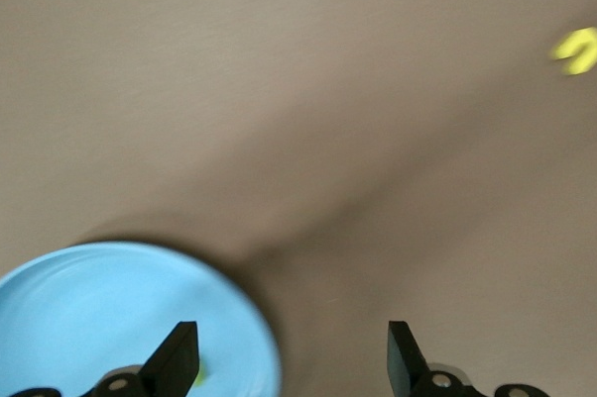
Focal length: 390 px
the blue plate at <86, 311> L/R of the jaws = Left
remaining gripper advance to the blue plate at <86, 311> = 3 in
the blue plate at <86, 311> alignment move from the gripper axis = 6 in to the left / 1 in down
